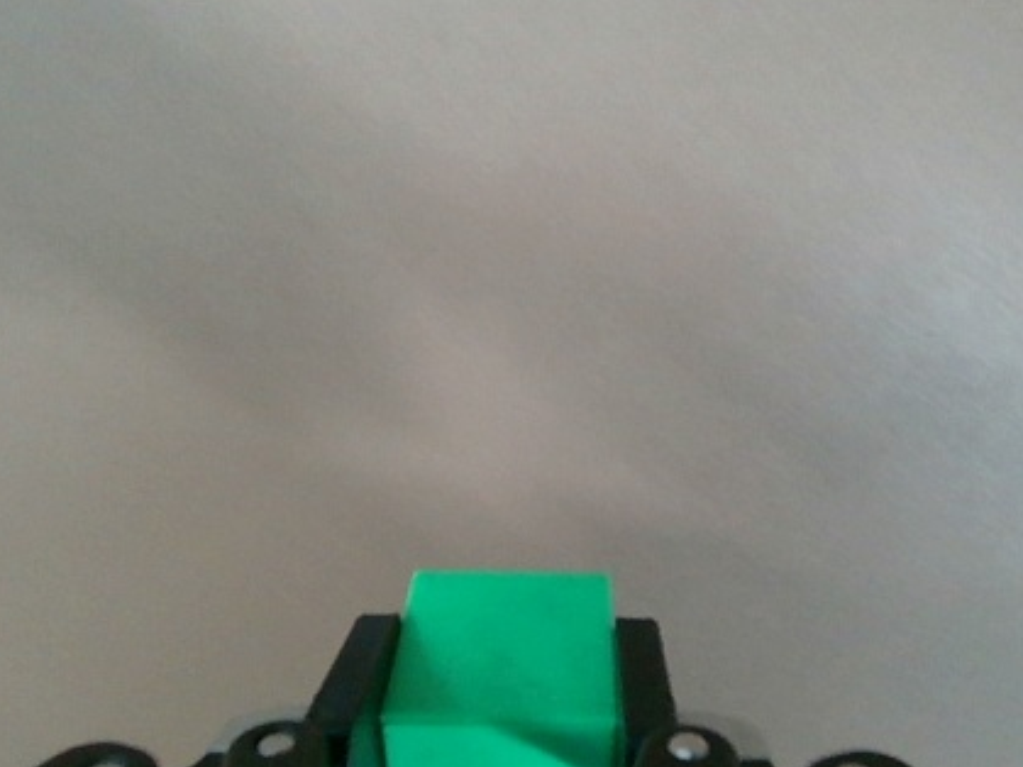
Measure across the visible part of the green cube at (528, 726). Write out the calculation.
Physical size ≈ 3.3 cm
Opposite edges: (382, 726), (621, 726)
Apparent size = 621 − 382 = 239 px
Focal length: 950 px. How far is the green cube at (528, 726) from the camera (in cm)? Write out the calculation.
Depth = focal length × physical size ÷ apparent size = 950 × 3.3 ÷ 239 = 13.1 cm
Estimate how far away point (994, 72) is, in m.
0.222
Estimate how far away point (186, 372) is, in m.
0.250
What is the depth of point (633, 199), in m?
0.233
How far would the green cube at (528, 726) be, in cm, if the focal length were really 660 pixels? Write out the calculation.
Depth = focal length × physical size ÷ apparent size = 660 × 3.3 ÷ 239 = 9.1 cm
